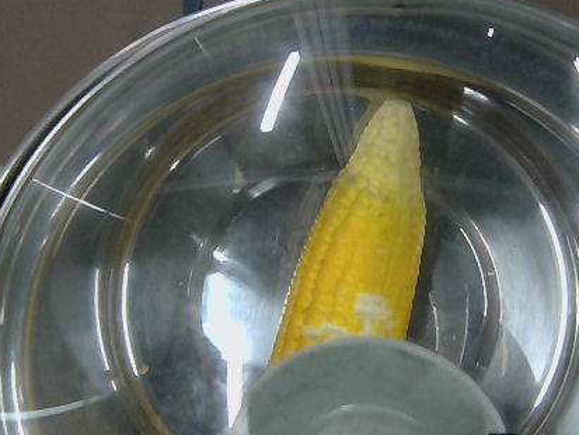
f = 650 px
Seen from the camera, the spot at pixel (149, 240) lies at a depth of 10.8 in.
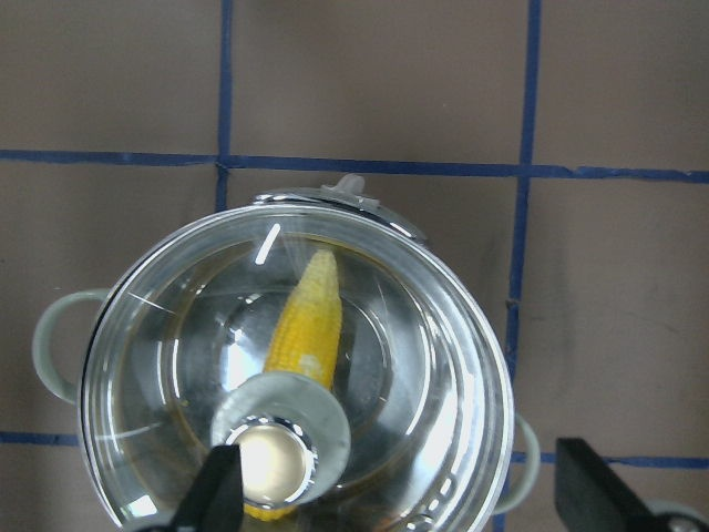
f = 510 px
Seen from the camera, the spot at pixel (452, 468) lies at a depth of 11.8 in.
